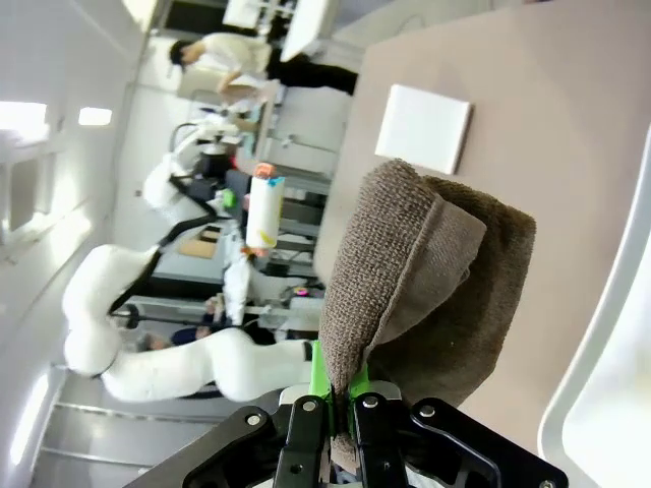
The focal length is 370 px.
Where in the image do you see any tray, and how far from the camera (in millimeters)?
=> 424,130, 504 millimetres
